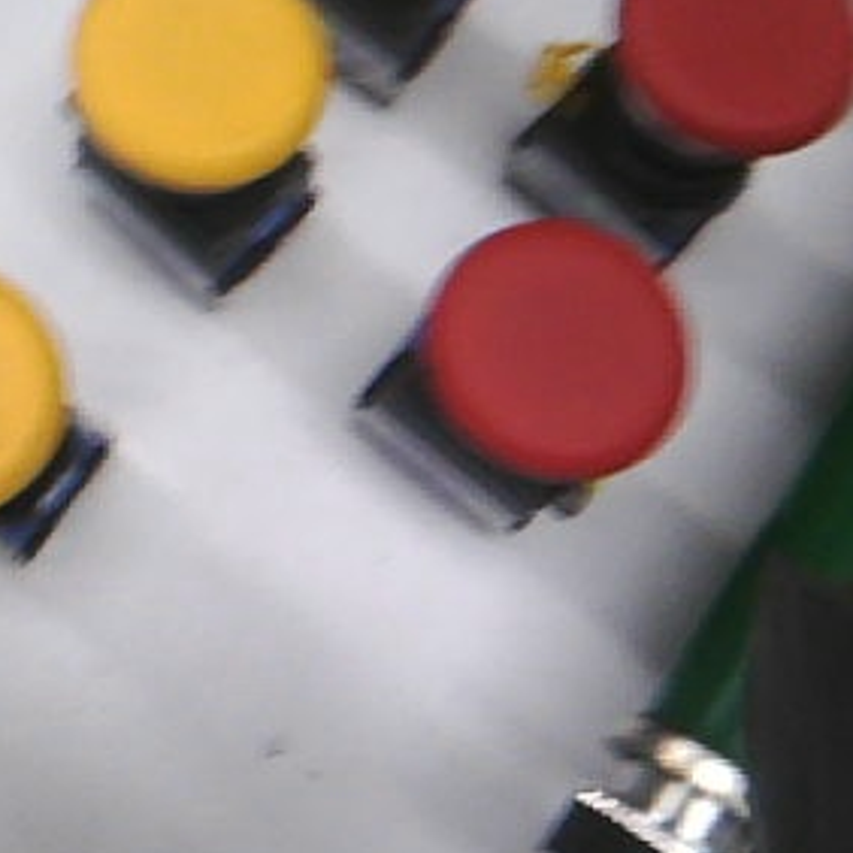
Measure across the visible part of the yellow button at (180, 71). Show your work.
Actual size ≈ 3.7 cm
Edges: (77, 71), (331, 71)
Size in the image = 331 - 77 = 254 px
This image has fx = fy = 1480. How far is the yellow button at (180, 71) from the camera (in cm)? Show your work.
Distance from the camera = focal length * actual size / size in the image = 1480 * 3.7 / 254 = 21.6 cm
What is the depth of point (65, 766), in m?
0.264
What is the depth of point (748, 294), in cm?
29.2
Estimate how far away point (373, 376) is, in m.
0.285
